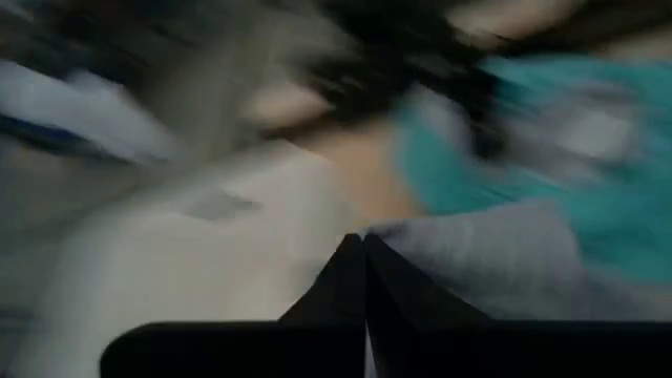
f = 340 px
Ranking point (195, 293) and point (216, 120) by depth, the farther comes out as point (216, 120).
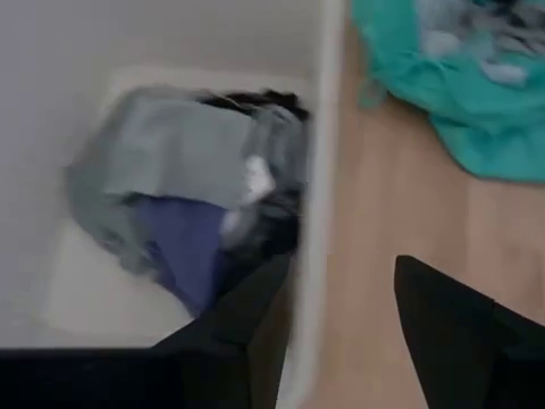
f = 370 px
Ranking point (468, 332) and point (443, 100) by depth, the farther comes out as point (443, 100).
